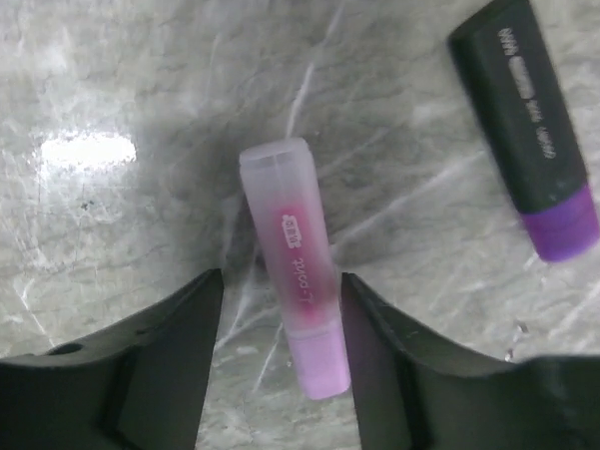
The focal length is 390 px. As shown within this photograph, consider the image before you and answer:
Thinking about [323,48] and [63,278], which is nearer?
[323,48]

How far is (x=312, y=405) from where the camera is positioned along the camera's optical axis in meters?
0.207

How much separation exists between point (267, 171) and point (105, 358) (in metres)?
0.074

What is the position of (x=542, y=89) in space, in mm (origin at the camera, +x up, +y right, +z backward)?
(42, 76, -122)

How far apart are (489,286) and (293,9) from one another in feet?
0.487

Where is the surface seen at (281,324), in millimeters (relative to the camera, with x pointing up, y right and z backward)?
(-44, -8, -172)

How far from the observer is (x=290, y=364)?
186mm

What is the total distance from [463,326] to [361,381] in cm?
11.6

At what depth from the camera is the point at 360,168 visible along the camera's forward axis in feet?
0.457

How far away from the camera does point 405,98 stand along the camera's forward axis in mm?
129

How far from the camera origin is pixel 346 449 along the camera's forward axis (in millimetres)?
237

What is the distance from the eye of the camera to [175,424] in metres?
0.091

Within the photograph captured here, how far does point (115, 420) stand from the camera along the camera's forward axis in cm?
6.2

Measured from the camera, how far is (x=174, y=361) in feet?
0.296

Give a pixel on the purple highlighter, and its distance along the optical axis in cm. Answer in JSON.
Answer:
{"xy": [532, 121], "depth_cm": 12.6}

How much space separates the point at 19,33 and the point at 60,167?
3.7cm

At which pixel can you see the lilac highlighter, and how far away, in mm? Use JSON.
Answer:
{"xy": [297, 265], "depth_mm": 137}

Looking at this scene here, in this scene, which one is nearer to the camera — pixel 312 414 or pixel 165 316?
pixel 165 316
